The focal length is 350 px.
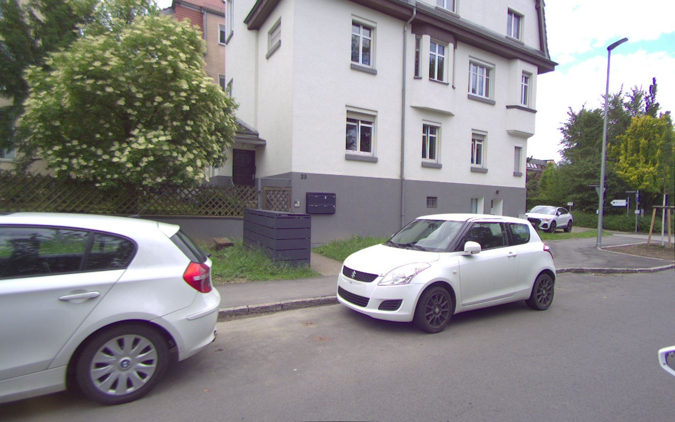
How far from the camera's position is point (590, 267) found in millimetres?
10561

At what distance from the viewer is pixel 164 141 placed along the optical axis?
29.2ft

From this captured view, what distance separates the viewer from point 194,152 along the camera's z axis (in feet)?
33.1

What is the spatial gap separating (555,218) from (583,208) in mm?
12391

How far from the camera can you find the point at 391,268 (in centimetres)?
478

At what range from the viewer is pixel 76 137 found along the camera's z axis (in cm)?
1001

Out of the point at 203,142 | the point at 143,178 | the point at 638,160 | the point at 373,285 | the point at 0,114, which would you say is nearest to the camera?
the point at 373,285

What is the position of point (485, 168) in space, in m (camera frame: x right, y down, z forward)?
(7.37, -2.21, 17.55)

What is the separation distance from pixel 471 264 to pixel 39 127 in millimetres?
9713

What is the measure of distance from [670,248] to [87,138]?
73.2ft

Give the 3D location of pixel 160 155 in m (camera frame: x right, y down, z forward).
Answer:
(-4.36, -1.34, 8.41)

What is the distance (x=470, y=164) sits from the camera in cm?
1728

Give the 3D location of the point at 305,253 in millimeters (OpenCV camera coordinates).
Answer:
(-755, 832, 7615)

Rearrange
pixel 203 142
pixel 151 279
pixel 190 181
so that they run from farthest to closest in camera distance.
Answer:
pixel 203 142
pixel 190 181
pixel 151 279

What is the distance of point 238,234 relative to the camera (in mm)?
11098

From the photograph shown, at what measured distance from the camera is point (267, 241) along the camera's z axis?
7.78 metres

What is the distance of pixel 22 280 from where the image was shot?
3.15 m

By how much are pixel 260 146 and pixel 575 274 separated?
12.2 metres

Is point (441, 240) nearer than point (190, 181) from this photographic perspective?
Yes

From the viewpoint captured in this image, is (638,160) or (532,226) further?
(638,160)

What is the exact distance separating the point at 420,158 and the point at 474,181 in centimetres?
293

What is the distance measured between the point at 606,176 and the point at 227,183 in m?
30.3

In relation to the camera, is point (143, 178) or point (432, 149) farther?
point (432, 149)
